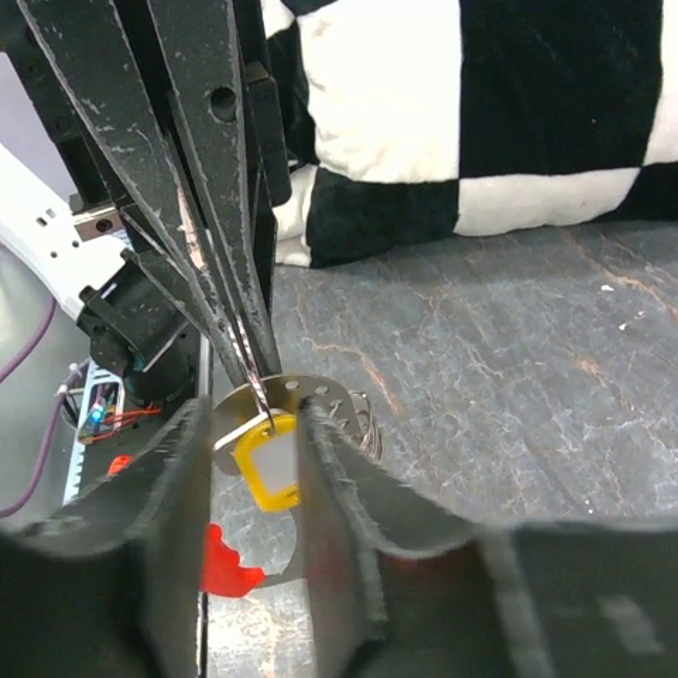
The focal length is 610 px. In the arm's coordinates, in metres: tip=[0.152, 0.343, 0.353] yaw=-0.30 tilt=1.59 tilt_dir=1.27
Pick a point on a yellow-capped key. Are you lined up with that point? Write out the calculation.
Yellow-capped key: at (264, 451)
Going straight down, the gripper lands at: (265, 450)
Offset right in the image ≈ 0.000 m
Offset up in the image ≈ -0.001 m
Image right, in the arm's axes = (cos(yaw), sin(yaw)) = (cos(-0.30), sin(-0.30)) = (0.955, -0.296)
Image up, in the arm's axes = (-sin(yaw), cos(yaw)) = (0.296, 0.955)
Move = offset right × image right + offset up × image up = 0.000 × (0.955, -0.296) + (-0.001) × (0.296, 0.955) = (0.000, -0.001) m
Target = tip + move = (0.152, 0.343) + (0.000, -0.001) = (0.152, 0.342) m
Distance to move = √(0.000² + (-0.001)²) = 0.001 m
Lined up (within 0.02 m)? 0.001 < 0.02, so yes
